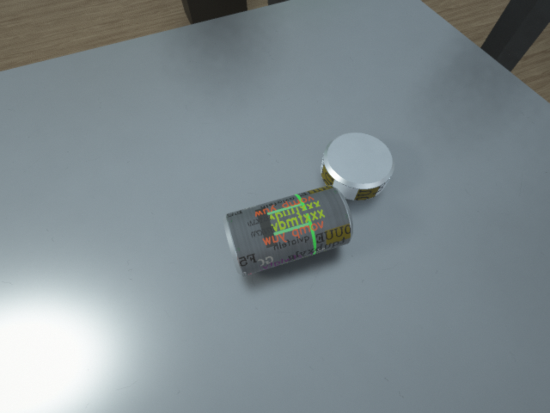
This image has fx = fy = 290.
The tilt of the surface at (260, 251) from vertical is 44 degrees.
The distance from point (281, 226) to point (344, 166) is 4.8 in.
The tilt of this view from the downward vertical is 29 degrees.
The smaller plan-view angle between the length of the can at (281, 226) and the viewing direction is 74 degrees.
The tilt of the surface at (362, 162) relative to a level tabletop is 0 degrees.
